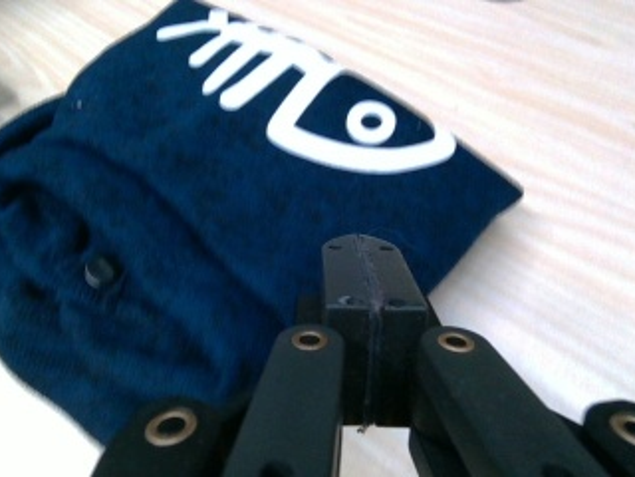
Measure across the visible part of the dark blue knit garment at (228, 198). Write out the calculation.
Real span ≈ 18.6 cm
Edge pixels: (8, 363), (376, 89)
Span in the image = √((376 - 8)² + (363 - 89)²) = 459 px
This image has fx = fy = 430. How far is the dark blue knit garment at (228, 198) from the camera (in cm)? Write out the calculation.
Depth = focal length × real span / span in the image = 430 × 18.6 / 459 = 17.4 cm
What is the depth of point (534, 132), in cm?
21.5
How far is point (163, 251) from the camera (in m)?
0.164
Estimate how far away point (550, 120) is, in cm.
21.8
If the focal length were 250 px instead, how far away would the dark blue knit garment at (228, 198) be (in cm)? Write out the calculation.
Depth = focal length × real span / span in the image = 250 × 18.6 / 459 = 10.1 cm
